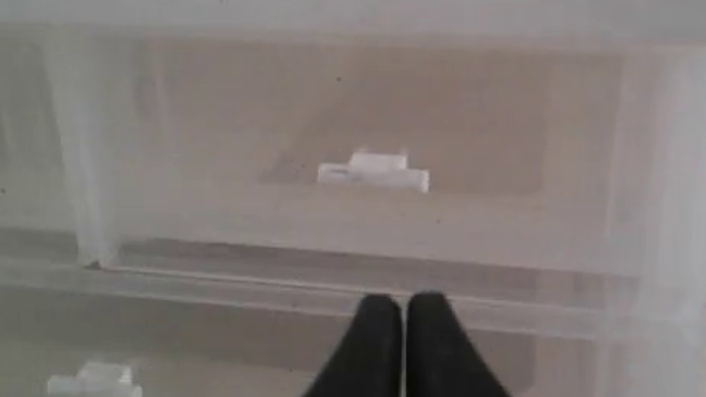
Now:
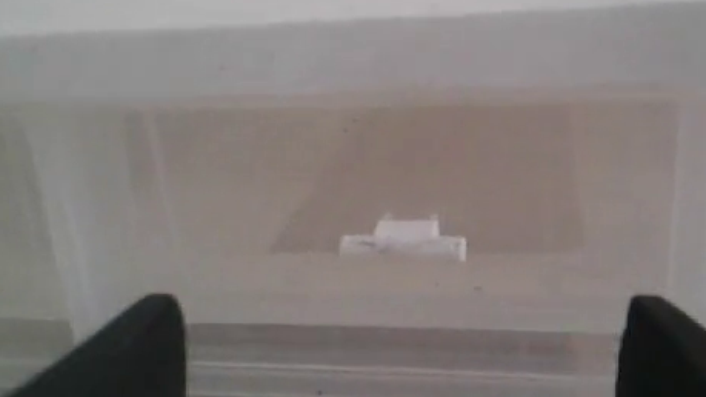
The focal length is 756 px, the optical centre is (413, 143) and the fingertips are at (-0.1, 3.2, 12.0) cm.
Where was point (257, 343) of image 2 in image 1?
[242, 262]
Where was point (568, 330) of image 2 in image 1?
[521, 264]
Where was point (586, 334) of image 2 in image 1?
[537, 269]
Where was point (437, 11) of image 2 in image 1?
out of view
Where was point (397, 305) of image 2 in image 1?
[369, 233]
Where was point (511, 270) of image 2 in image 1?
[472, 207]
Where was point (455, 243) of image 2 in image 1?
[418, 175]
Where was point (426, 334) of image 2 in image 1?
[394, 260]
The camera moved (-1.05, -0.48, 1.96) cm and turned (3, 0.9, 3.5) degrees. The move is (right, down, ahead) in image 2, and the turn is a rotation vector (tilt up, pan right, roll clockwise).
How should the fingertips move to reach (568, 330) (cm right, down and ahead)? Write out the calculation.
In image 1: (521, 264)
Lens distortion: small
With the camera's turn undone = (521, 264) rotated by (-3, -0.9, -3.5) degrees = (518, 298)
Disparity in x = 518 - 568 = -50 px
Pixels from centre = 518 - 413 = 105 px
Depth = (focal length · move right - pixels from centre · move ahead) / disparity = (756 · (-1.05) - 105 · 1.96) / (-50) = (-793.8 - 205.8) / (-50) = -999.6 / (-50) = 20.0 cm
Right of the camera = (x - centre x) · depth / focal length = (568 - 413) · 20.0 / 756 = 4.1 cm
Down from the camera = (y - centre y) · depth / focal length = (330 - 143) · 20.0 / 756 = 4.9 cm
Offset = (right, down, depth) - fingertips = (4.1, 4.9, 20.0) - (-0.1, 3.2, 12.0) = (4.2, 1.7, 8.0) cm
If I closed now, would that point be between the fingertips? no
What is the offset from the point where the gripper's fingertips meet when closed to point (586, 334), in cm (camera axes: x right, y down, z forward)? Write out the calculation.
In image 1: (537, 269)
Lens distortion: small
With the camera's turn undone = (537, 269) rotated by (-3, -0.9, -3.5) degrees = (535, 302)
Disparity in x = 535 - 586 = -51 px
Pixels from centre = 535 - 413 = 122 px
Depth = (focal length · move right - pixels from centre · move ahead) / disparity = (756 · (-1.05) - 122 · 1.96) / (-51) = (-793.8 - 239.12) / (-51) = -1032.92 / (-51) = 20.3 cm
Right of the camera = (x - centre x) · depth / focal length = (586 - 413) · 20.3 / 756 = 4.6 cm
Down from the camera = (y - centre y) · depth / focal length = (334 - 143) · 20.3 / 756 = 5.1 cm
Offset = (right, down, depth) - fingertips = (4.6, 5.1, 20.3) - (-0.1, 3.2, 12.0) = (4.7, 1.9, 8.3) cm
If I closed now, would that point be between the fingertips? no
